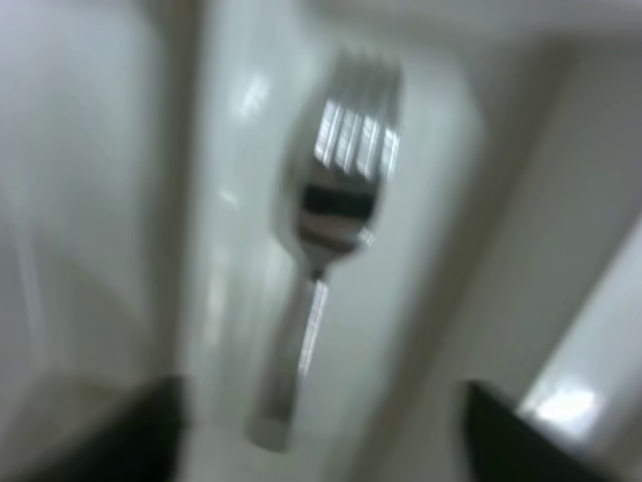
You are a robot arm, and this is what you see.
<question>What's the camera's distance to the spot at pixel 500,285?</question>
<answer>6.3 in</answer>
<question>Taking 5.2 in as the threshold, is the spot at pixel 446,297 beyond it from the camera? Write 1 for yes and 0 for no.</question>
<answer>1</answer>
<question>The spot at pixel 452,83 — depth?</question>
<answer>5.2 in</answer>
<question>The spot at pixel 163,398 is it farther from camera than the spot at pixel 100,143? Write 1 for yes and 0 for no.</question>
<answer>0</answer>
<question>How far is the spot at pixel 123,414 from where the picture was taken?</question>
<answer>2.8 in</answer>
